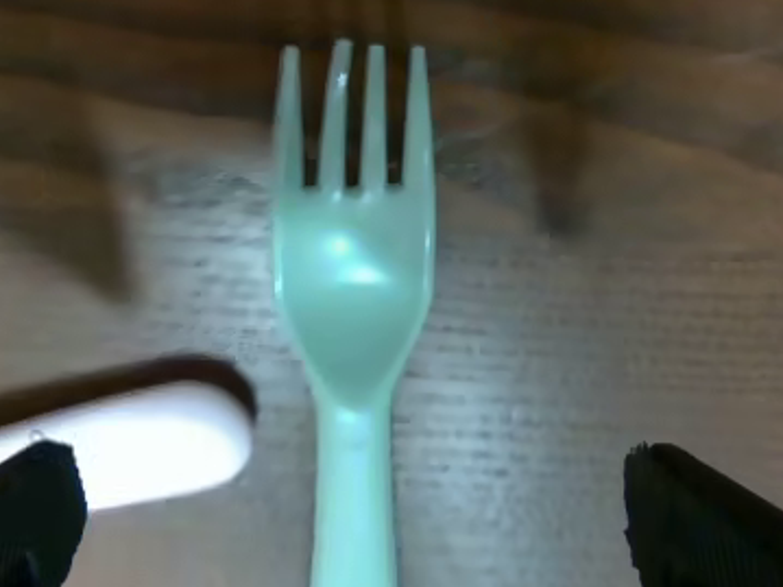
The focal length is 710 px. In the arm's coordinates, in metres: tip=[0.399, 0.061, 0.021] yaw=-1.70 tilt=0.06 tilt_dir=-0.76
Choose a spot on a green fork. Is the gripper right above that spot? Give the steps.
Green fork: pixel (352, 304)
Going straight down, the gripper lands at: (336, 372)
Gap right in the image ~ 0.002 m
Gap up in the image ~ 0.012 m
Image right, in the arm's axes = (cos(yaw), sin(yaw)) = (cos(-1.70), sin(-1.70)) = (-0.129, -0.992)
Image up, in the arm's axes = (-sin(yaw), cos(yaw)) = (0.992, -0.129)
Move = gap right * image right + gap up * image up = 0.002 * (-0.129, -0.992) + 0.012 * (0.992, -0.129) = (0.012, -0.004) m
Goal = tip + move = (0.399, 0.061) + (0.012, -0.004) = (0.411, 0.057) m
Length of the move = sqrt(0.012**2 + (-0.004)**2) = 0.013 m
Lined up (within 0.02 m)? 0.013 < 0.02, so yes
